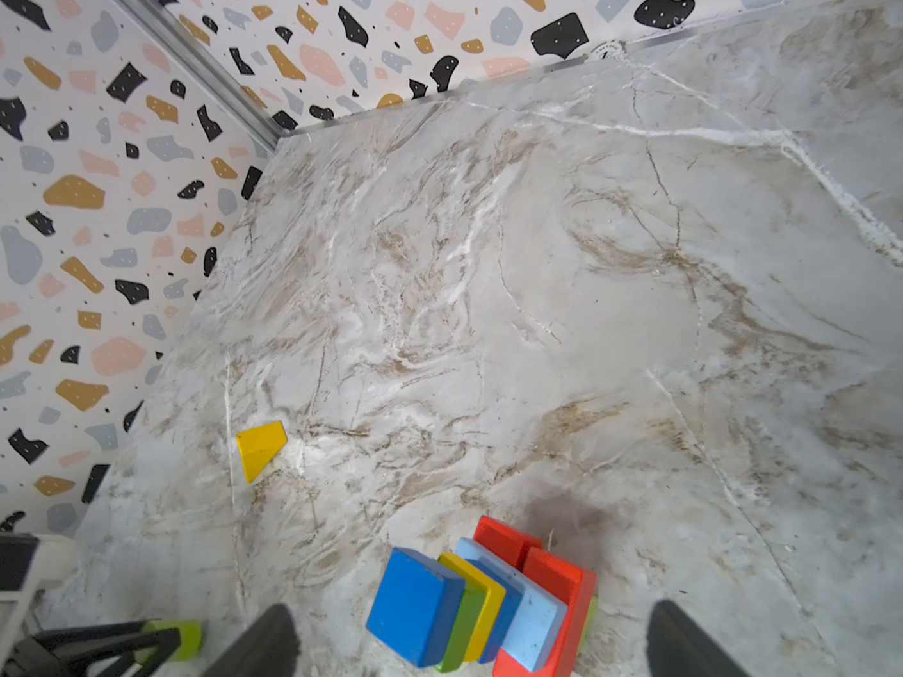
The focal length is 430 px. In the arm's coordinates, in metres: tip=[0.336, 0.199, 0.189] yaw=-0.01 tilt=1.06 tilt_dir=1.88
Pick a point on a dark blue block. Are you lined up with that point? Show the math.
Dark blue block: at (513, 597)
Where the gripper would land if lowered straight down: (629, 629)
Offset right in the picture ≈ -0.035 m
Offset up in the picture ≈ 0.012 m
Picture right, in the arm's axes = (cos(yaw), sin(yaw)) = (cos(-0.01), sin(-0.01)) = (1.000, -0.010)
Picture up, in the arm's axes = (-sin(yaw), cos(yaw)) = (0.010, 1.000)
Move = offset right * picture right + offset up * picture up = -0.035 * (1.000, -0.010) + 0.012 * (0.010, 1.000) = (-0.035, 0.012) m
Goal = tip + move = (0.336, 0.199) + (-0.035, 0.012) = (0.301, 0.211) m
Length of the move = sqrt((-0.035)^2 + 0.012^2) = 0.037 m
Lined up (within 0.02 m)? 0.037 >= 0.02, so no
